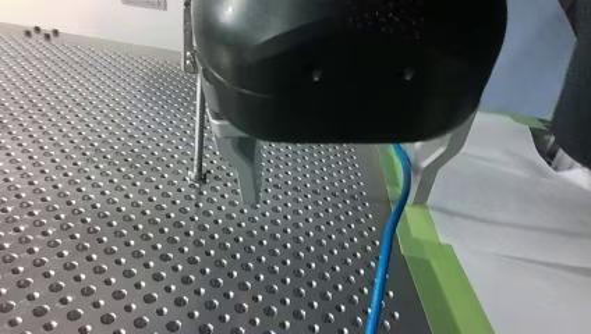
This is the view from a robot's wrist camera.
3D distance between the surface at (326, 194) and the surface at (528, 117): 22.4 in
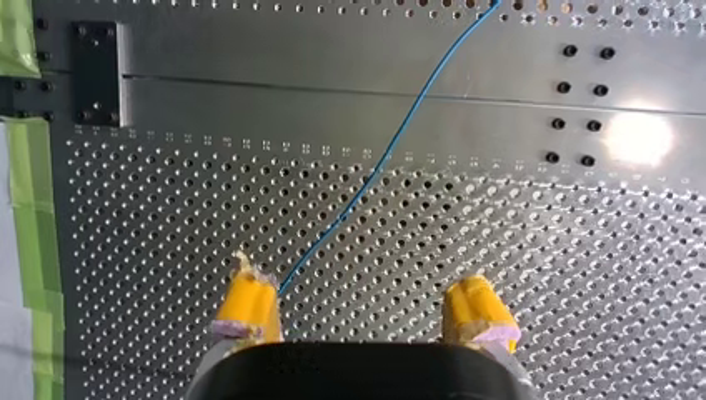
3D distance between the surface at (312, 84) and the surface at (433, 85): 4.4 in
